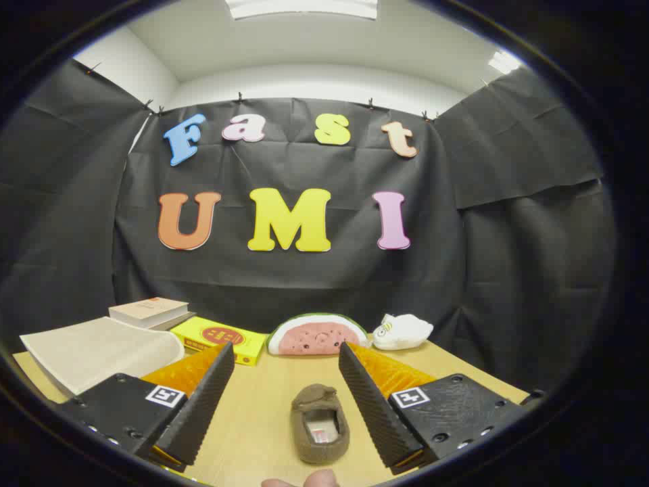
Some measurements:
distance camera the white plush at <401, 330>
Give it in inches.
23.3 in
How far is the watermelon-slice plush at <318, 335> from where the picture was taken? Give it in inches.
22.4 in
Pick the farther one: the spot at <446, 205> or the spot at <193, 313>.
the spot at <446, 205>
